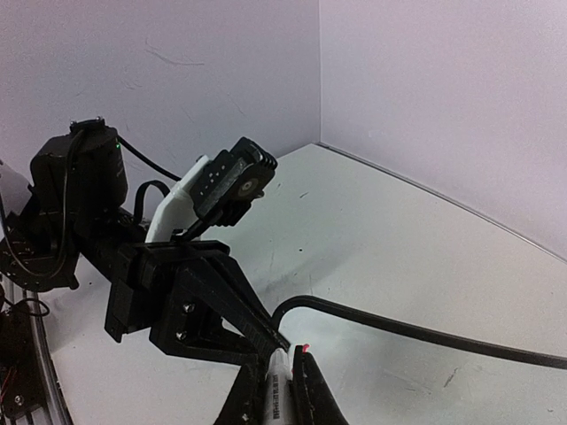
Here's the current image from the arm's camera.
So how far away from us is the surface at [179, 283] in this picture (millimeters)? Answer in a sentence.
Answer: Along the camera's viewing axis, the surface at [179, 283] is 168 mm out.
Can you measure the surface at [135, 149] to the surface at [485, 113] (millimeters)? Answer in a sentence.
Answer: The segment joining the surface at [135, 149] and the surface at [485, 113] has a length of 639 mm.
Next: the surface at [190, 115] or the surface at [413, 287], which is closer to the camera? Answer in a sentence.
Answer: For the surface at [190, 115] versus the surface at [413, 287], closer to the camera is the surface at [413, 287].
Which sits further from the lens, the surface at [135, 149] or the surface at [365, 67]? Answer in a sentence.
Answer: Of the surface at [365, 67] and the surface at [135, 149], the camera is farther from the surface at [365, 67].
